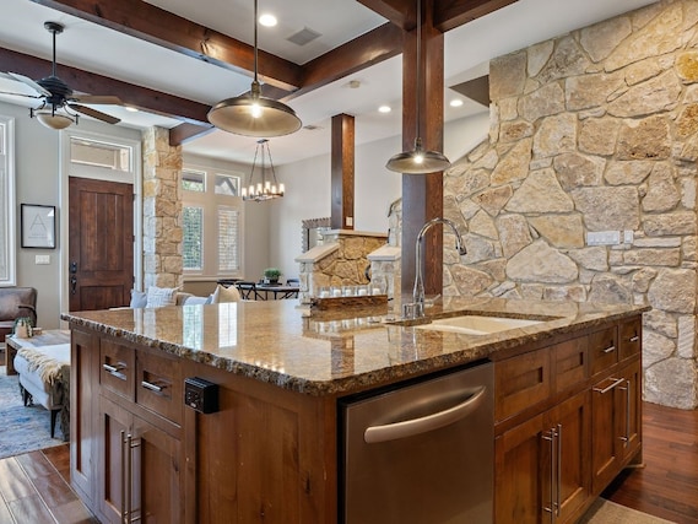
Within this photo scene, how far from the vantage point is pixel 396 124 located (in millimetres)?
6534

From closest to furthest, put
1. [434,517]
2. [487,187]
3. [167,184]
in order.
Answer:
[434,517] → [487,187] → [167,184]

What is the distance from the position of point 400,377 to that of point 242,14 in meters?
3.64

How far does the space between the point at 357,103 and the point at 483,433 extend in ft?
16.2

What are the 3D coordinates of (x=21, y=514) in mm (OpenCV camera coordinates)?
(-1483, 1145, 2047)

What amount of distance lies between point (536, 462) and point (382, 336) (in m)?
0.71

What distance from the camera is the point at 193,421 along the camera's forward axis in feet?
4.04

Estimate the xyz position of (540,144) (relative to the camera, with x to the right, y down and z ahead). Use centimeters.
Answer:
(171, -105, 400)

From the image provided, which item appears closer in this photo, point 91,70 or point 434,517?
point 434,517

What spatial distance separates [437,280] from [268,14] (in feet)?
8.39

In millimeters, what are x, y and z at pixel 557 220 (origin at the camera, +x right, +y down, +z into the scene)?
(1810, -362, 3890)

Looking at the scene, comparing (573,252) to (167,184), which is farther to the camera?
(167,184)

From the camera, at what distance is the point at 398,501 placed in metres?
1.01

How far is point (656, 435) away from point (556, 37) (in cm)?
322

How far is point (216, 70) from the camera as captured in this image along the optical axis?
4842 millimetres

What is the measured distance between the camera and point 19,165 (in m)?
6.01

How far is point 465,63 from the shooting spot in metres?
4.41

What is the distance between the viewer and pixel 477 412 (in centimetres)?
123

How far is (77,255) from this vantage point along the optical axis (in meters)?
6.53

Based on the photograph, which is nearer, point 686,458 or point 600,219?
point 686,458

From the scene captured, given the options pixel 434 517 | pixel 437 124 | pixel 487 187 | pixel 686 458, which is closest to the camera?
pixel 434 517

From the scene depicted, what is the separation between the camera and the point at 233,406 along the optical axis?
110 cm

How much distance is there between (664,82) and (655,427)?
8.15 feet
